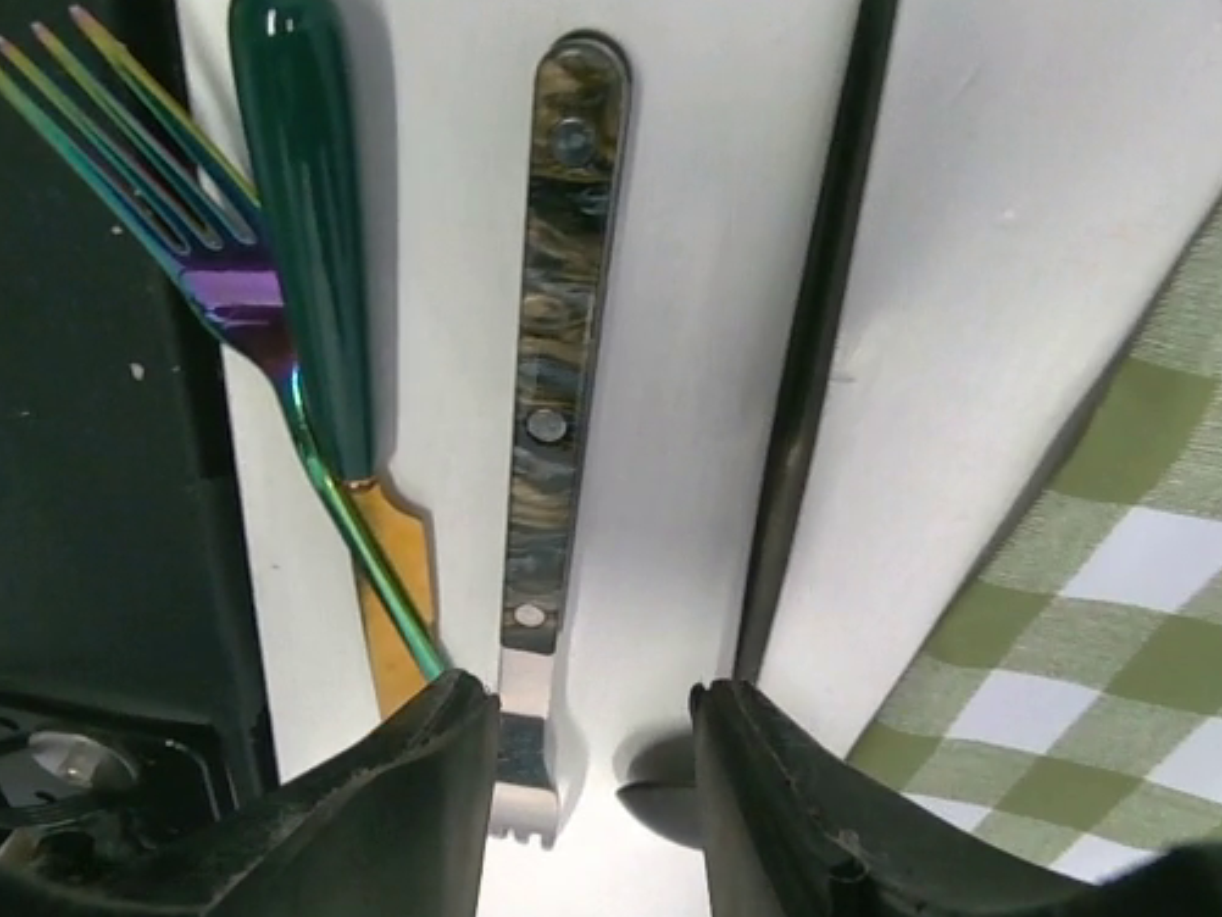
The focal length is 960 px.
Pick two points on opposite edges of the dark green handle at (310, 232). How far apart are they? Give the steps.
Real size ≈ 1.3 cm
Opposite edges: (269, 238), (363, 226)
Size in pixels = √((363 - 269)² + (238 - 226)²) = 95 px
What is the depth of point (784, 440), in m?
0.158
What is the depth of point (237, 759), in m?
0.275
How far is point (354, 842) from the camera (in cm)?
7.8
